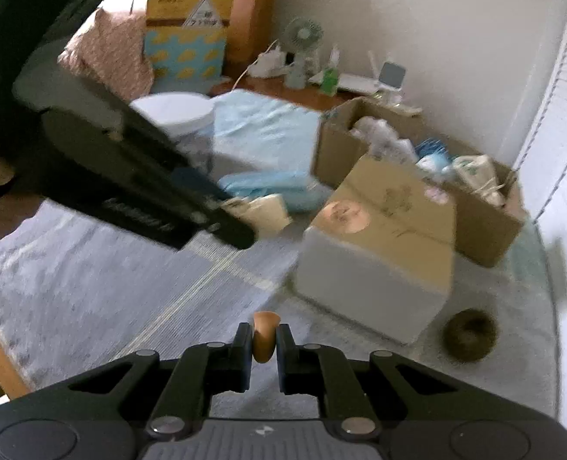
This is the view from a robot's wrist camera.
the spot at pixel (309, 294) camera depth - 0.219 metres
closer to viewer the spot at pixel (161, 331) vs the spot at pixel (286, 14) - the spot at pixel (161, 331)
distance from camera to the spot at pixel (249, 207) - 0.203 metres
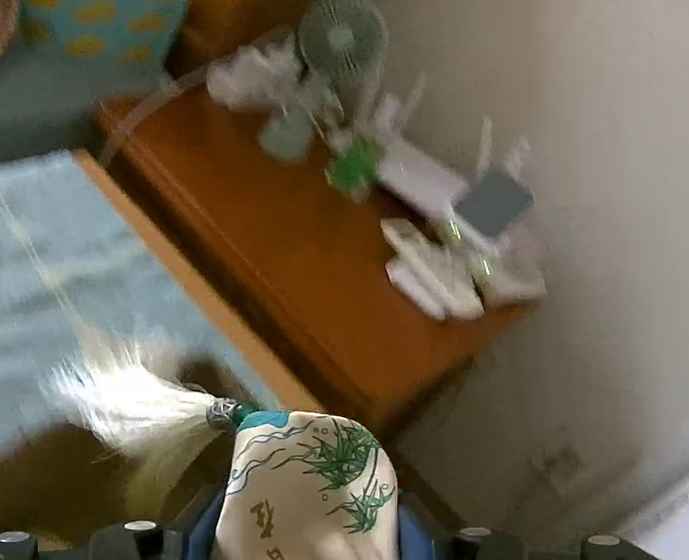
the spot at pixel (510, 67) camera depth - 0.753 metres
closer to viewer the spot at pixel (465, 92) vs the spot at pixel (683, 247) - the spot at pixel (683, 247)
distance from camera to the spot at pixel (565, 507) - 0.834 metres
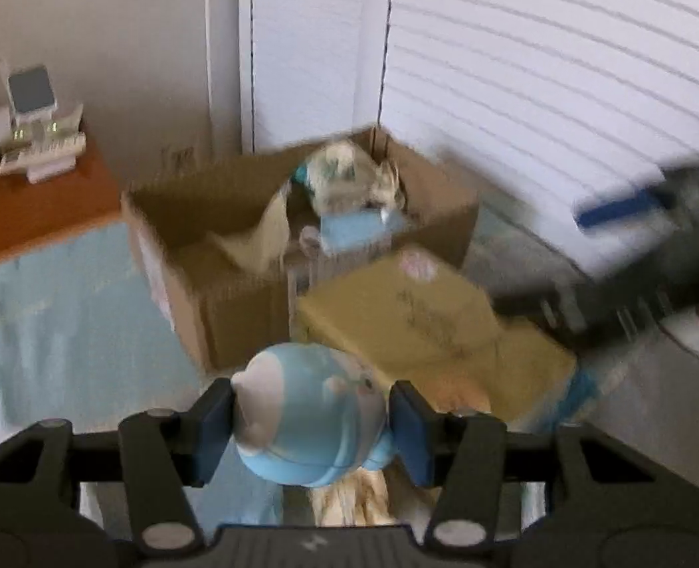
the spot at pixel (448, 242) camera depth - 0.359 metres
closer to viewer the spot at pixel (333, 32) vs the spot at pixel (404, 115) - the spot at pixel (404, 115)
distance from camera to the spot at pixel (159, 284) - 0.307 metres
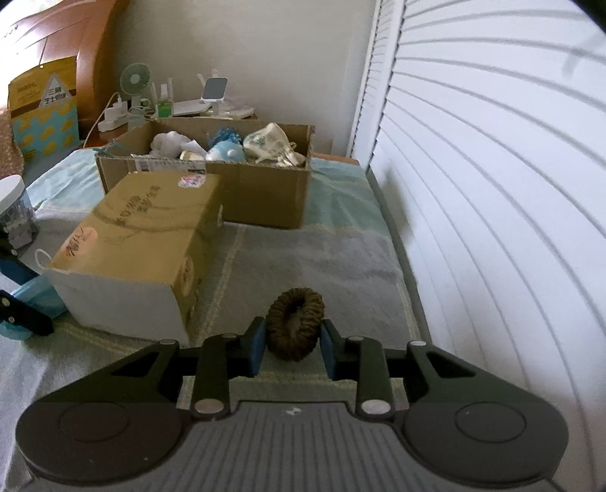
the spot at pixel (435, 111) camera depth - 0.227 metres
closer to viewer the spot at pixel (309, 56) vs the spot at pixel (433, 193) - the spot at pixel (433, 193)
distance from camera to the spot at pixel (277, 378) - 0.160 metres
